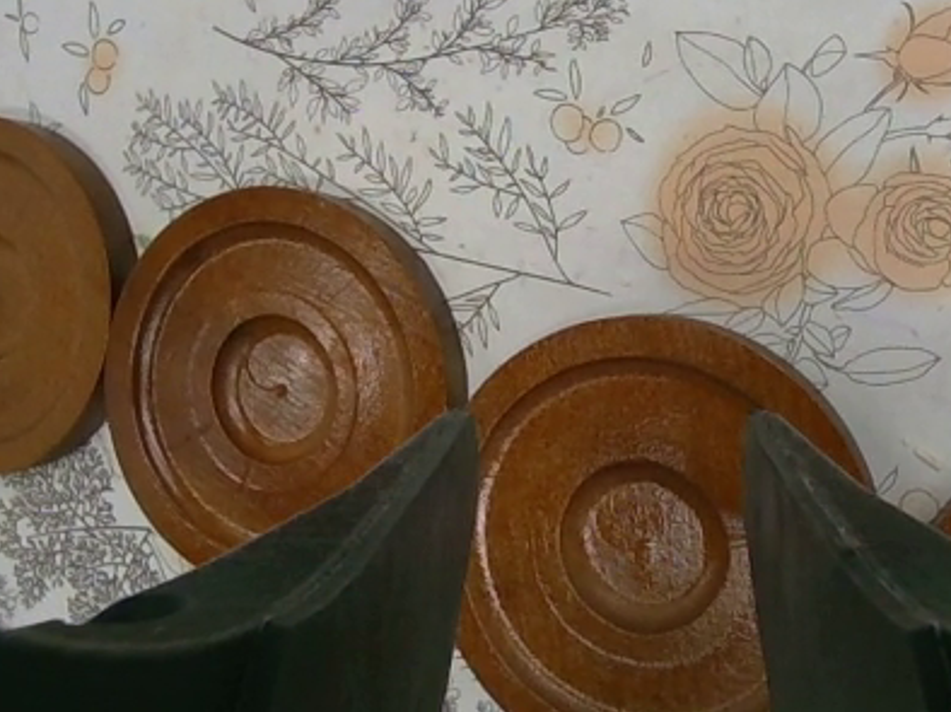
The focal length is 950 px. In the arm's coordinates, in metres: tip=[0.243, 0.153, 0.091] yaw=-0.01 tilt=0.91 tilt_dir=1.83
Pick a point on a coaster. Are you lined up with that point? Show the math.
Coaster: pixel (607, 621)
Where the gripper would land if lowered straight down: (711, 395)
Gap right in the picture ≈ -0.026 m
Gap up in the picture ≈ -0.055 m
Picture right, in the arm's axes = (cos(yaw), sin(yaw)) = (cos(-0.01), sin(-0.01)) = (1.000, -0.010)
Picture up, in the arm's axes = (-sin(yaw), cos(yaw)) = (0.010, 1.000)
Move = gap right · picture right + gap up · picture up = -0.026 · (1.000, -0.010) + (-0.055) · (0.010, 1.000) = (-0.027, -0.055) m
Goal = tip + move = (0.243, 0.153) + (-0.027, -0.055) = (0.216, 0.098) m
Length of the move = √((-0.027)² + (-0.055)²) = 0.061 m
Lined up (within 0.02 m)? 0.061 ≥ 0.02, so no
